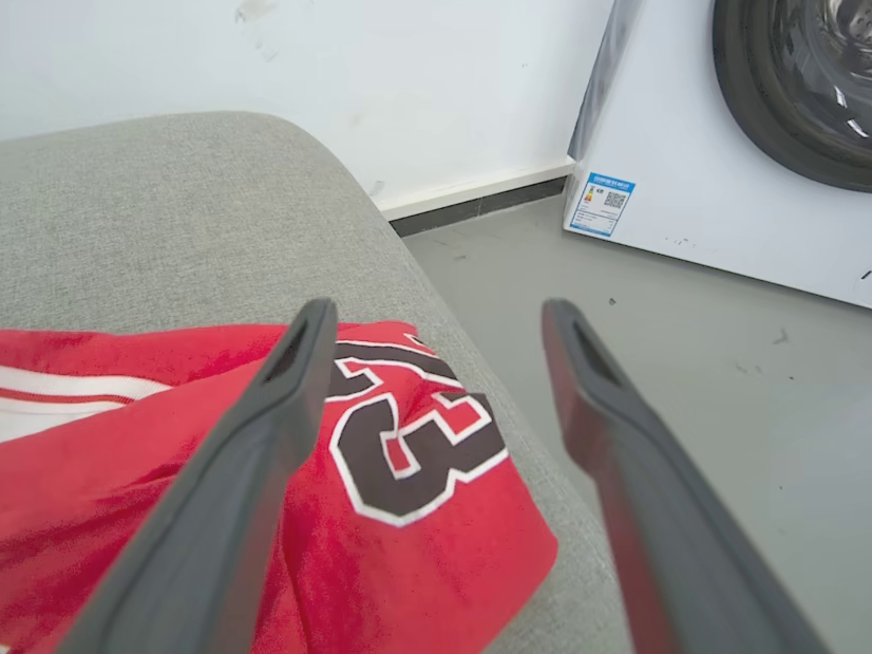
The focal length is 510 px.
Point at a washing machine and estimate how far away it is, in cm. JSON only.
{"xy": [707, 237], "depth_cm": 85.1}
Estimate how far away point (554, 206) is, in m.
1.013
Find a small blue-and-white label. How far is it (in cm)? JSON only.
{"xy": [601, 203], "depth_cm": 84.5}
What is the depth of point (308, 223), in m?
0.318
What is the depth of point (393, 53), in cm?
65.2
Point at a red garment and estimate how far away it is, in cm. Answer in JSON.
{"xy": [72, 502], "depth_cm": 13.4}
